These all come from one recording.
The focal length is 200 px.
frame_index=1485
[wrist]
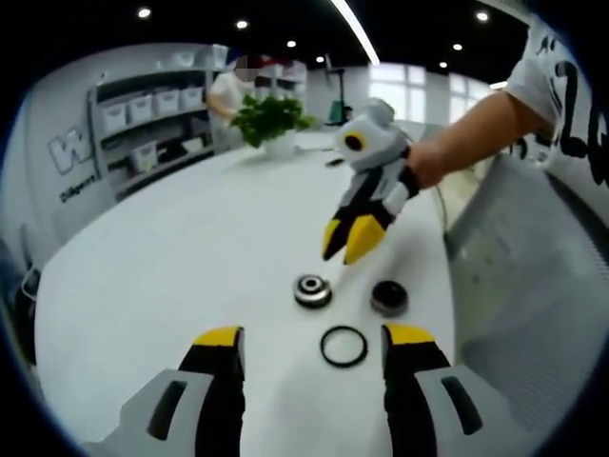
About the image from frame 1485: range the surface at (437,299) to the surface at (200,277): 31.5 cm
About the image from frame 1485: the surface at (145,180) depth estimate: 172.1 cm
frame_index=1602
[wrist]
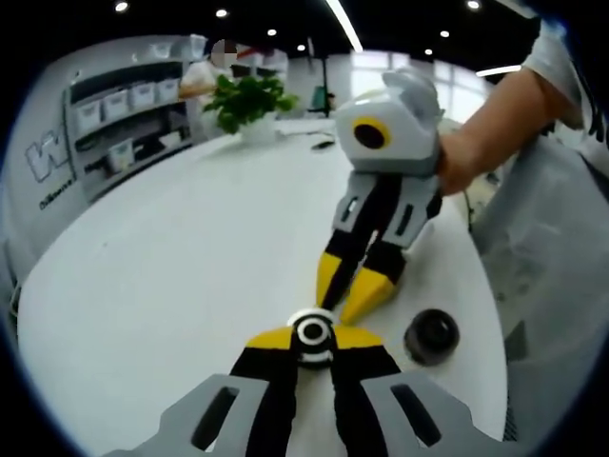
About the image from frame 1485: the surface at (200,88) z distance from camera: 157.3 cm
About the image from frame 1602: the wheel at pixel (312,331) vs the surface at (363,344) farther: The wheel at pixel (312,331)
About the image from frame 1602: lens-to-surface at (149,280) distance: 17.7 cm
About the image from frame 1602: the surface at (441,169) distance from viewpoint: 15.0 cm
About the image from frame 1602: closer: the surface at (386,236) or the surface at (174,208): The surface at (386,236)
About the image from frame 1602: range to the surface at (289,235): 23.5 cm
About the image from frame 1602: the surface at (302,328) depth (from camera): 12.0 cm
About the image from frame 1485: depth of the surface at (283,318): 19.9 cm
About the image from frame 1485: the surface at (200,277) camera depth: 25.3 cm
